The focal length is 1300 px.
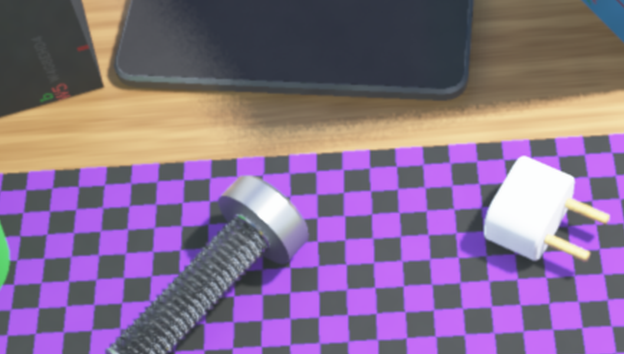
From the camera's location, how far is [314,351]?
0.515 metres

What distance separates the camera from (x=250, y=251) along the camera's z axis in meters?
0.515

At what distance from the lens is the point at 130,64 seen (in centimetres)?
59.1

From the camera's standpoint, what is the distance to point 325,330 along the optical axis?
52.0cm

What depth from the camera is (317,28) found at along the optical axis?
23.30 inches

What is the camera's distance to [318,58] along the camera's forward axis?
1.912 feet

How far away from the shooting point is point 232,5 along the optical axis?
1.981ft
